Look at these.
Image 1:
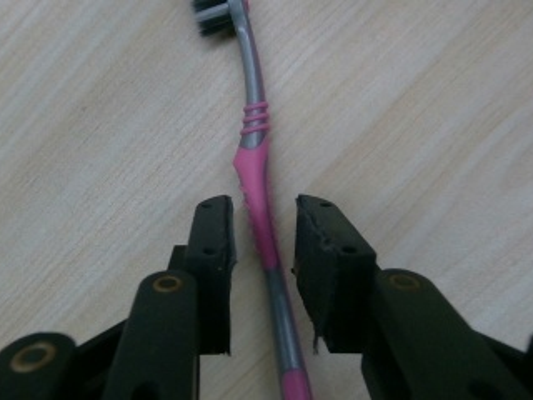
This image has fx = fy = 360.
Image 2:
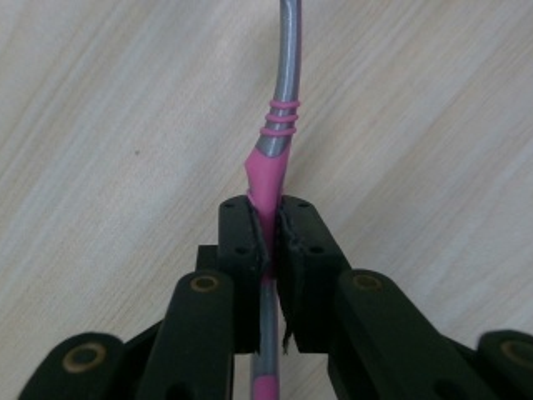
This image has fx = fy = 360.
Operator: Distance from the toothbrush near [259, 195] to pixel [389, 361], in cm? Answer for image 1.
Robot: 6.0cm
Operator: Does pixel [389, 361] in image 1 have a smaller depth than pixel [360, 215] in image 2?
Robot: yes
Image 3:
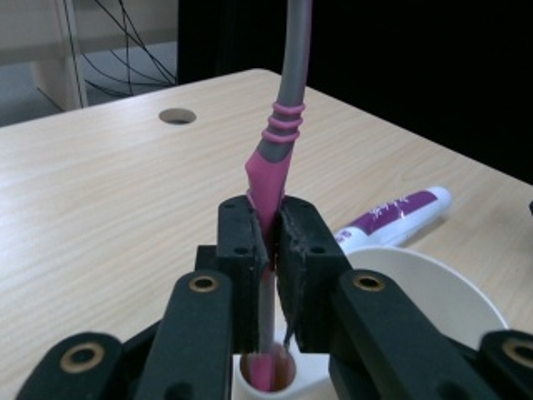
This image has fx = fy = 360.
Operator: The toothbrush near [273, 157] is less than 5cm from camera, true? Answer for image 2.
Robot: no
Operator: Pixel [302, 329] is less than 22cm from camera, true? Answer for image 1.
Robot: yes
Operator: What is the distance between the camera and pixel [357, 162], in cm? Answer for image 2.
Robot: 13.1cm
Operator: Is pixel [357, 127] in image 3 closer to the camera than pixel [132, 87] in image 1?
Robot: no
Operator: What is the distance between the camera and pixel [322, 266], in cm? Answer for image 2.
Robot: 7.7cm
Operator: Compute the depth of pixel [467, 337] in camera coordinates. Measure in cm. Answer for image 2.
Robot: 13.7cm
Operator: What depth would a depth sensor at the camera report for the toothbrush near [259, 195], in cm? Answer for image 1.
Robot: 11.1cm
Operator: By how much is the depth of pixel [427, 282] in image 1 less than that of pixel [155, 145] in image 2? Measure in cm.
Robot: 6.2cm
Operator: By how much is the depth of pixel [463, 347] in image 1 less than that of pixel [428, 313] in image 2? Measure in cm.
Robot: 8.1cm
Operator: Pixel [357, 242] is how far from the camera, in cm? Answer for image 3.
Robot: 29.3cm
